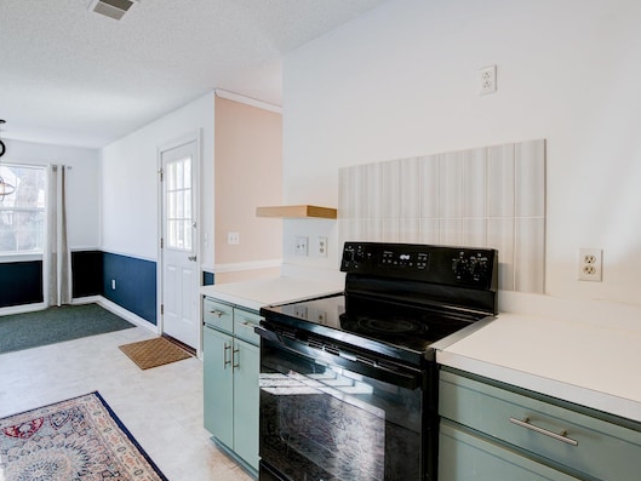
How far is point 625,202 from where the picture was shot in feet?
4.41

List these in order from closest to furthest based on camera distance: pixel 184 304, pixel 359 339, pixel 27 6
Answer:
pixel 359 339
pixel 27 6
pixel 184 304

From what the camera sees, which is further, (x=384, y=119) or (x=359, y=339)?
(x=384, y=119)

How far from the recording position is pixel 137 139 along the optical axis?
4.53m

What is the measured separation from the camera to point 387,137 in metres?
1.99

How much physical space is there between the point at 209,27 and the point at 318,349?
1.99 m

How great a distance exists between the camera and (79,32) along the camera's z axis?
219 cm

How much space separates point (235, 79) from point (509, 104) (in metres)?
2.15

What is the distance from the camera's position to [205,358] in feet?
6.71

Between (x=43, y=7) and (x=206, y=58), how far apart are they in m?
0.97

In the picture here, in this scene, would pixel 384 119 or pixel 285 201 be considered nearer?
pixel 384 119

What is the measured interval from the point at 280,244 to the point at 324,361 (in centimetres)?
247

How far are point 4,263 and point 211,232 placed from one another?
3.71m

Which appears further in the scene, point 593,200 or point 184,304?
point 184,304

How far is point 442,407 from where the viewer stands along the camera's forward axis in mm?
1124

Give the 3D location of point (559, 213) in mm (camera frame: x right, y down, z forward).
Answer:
(900, -101, 1474)

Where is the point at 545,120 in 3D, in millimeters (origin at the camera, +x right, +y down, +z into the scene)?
(866, -463, 1498)

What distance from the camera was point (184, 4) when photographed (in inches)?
77.6

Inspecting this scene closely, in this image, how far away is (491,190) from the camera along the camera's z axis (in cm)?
162

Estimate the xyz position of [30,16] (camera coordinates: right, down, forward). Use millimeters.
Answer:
(-1630, -1260, 2009)

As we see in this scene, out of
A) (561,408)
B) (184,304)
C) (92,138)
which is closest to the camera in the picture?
(561,408)

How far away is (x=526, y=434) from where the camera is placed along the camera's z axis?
976 millimetres

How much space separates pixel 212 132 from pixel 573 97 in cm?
260
